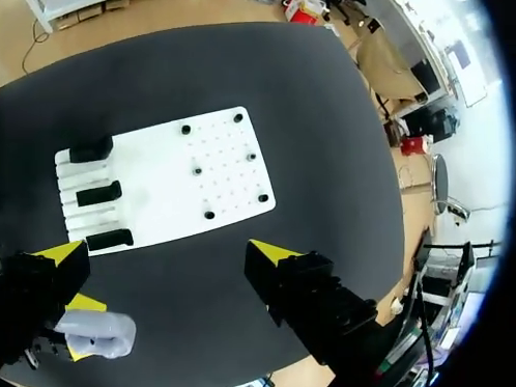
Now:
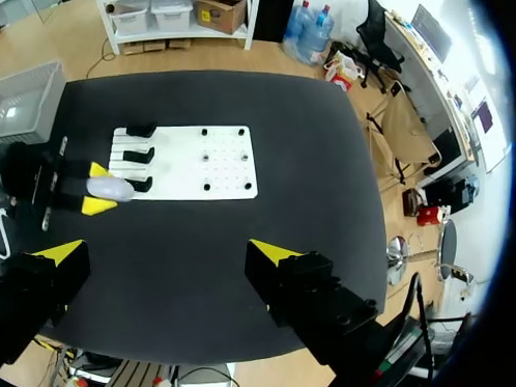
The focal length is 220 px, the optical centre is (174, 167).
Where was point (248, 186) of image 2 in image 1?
[263, 198]
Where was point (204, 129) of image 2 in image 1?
[185, 124]
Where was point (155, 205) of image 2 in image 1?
[148, 254]
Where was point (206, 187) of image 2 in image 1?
[209, 215]
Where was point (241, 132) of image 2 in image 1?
[238, 117]
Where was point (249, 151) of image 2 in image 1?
[254, 146]
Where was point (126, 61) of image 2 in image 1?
[62, 37]
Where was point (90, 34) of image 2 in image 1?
[18, 19]
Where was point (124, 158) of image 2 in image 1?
[80, 201]
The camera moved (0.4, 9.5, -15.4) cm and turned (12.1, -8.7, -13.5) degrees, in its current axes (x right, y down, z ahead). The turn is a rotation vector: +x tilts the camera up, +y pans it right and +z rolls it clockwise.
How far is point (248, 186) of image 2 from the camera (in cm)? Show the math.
Match in image 1: (263, 198)
Lens distortion: too large to triangulate
Estimated depth ≈ 39.8 cm
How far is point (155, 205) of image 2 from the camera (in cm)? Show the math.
Match in image 1: (148, 254)
Lens distortion: too large to triangulate
Estimated depth ≈ 41.0 cm
